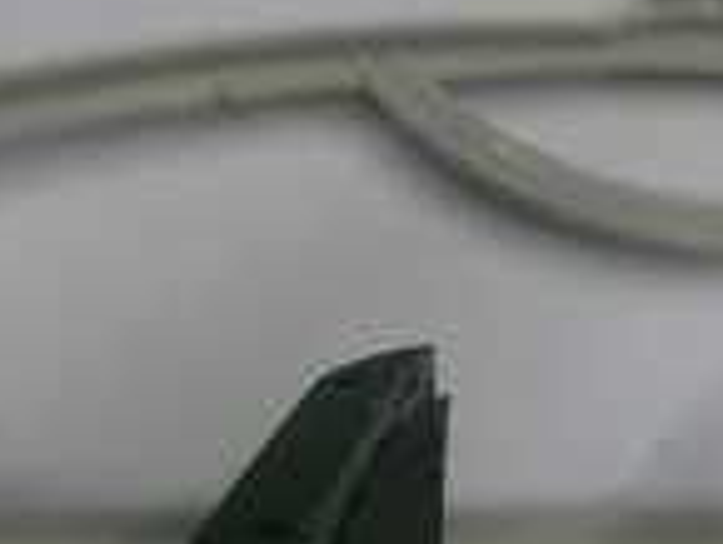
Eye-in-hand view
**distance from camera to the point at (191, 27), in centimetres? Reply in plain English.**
The estimated depth of the point at (191, 27) from the camera is 21.4 centimetres.

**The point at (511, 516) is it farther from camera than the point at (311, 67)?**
No.

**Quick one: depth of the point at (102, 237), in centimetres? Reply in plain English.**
The distance between the camera and the point at (102, 237) comes out to 18.9 centimetres.

